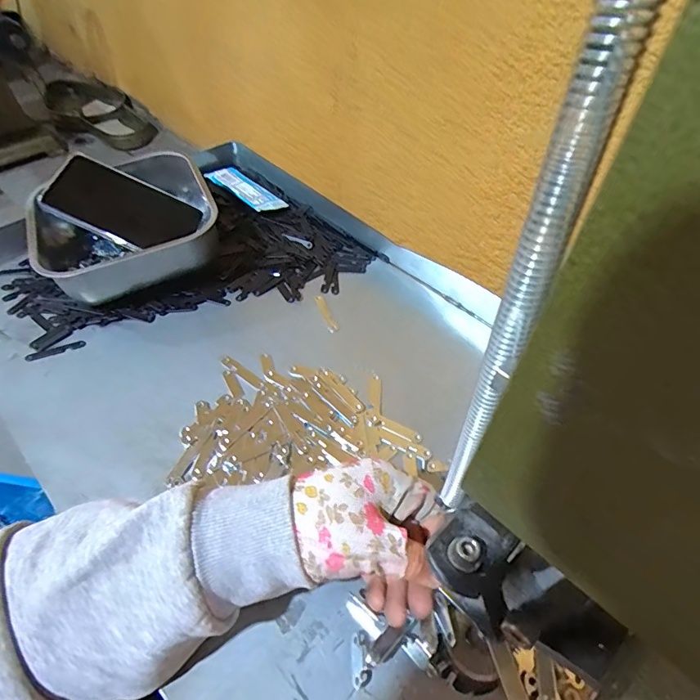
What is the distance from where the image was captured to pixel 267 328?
0.463 meters

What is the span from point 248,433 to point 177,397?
0.077 metres

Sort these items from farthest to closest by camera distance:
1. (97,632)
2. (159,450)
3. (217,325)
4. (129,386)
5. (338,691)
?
(217,325) → (129,386) → (159,450) → (338,691) → (97,632)

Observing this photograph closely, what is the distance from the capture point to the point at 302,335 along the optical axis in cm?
46.2

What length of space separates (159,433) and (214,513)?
0.497ft

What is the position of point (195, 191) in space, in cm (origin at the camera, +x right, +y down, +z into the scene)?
(-18.7, -19.1, 55.3)

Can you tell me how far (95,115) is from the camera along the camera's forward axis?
2328mm

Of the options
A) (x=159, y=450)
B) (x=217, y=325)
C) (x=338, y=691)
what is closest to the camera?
(x=338, y=691)

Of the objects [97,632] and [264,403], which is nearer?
[97,632]

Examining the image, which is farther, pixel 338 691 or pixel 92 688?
pixel 338 691

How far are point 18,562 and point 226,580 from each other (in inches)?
4.50

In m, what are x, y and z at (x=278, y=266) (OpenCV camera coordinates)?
(-0.081, -0.095, 0.517)

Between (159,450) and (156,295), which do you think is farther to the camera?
(156,295)

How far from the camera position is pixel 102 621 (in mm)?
239

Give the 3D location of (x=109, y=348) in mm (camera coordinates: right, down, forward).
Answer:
(-235, -1, 449)

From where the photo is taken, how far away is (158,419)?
0.391m

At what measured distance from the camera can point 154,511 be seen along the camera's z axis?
0.827 feet

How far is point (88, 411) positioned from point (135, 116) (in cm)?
257.8

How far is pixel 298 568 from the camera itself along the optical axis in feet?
0.823

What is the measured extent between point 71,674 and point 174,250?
343mm

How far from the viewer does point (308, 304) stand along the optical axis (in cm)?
48.7

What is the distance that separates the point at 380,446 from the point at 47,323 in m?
0.354

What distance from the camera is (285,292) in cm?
49.7
